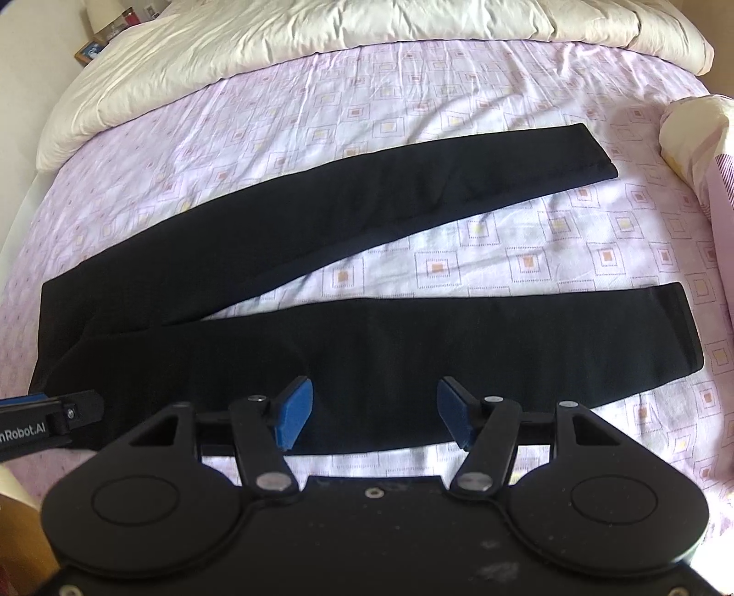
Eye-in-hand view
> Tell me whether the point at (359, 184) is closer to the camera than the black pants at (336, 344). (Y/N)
N.
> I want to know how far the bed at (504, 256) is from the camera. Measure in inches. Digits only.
11.0
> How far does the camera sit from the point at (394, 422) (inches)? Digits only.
9.5
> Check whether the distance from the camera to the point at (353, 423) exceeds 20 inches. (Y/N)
N.
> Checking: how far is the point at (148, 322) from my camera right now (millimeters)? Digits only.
293
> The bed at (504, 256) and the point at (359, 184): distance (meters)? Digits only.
0.153
